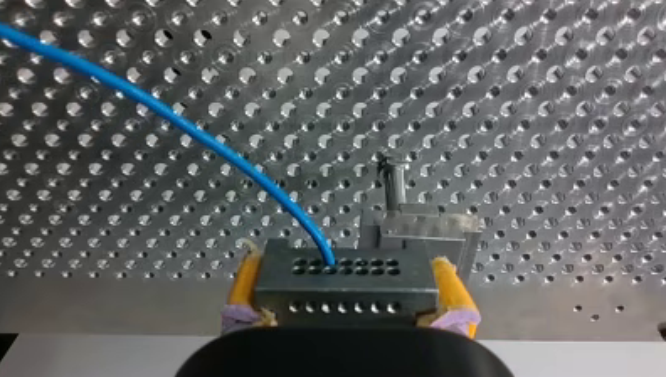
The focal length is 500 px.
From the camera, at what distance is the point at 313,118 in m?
0.289

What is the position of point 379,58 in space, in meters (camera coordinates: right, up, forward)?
(0.024, 0.069, 0.268)

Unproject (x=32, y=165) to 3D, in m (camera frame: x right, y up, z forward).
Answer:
(-0.180, 0.014, 0.307)

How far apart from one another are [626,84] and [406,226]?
173 mm

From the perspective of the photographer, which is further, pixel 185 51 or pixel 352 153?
pixel 352 153

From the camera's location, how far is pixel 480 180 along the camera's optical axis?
314 mm

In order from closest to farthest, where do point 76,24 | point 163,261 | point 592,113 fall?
point 76,24, point 592,113, point 163,261

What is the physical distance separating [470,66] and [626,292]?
219mm

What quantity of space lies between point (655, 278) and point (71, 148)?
0.395 metres

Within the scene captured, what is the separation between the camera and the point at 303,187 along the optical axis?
317 mm

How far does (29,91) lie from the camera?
27.7 centimetres

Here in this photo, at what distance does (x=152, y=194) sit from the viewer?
315mm

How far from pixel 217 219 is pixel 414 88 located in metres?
0.149

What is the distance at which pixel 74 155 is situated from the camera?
0.302 meters

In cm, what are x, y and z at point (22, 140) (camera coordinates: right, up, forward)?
(-17.9, 2.8, 29.6)

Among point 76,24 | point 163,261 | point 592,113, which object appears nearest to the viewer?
point 76,24

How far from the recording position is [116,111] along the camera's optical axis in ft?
0.932

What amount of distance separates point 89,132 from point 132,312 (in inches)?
5.97

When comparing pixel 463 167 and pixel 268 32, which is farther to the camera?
pixel 463 167

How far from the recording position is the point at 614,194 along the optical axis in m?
0.317

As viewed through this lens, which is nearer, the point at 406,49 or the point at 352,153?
the point at 406,49

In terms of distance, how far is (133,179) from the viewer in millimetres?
308

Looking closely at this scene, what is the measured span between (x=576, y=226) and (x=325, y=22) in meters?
0.211
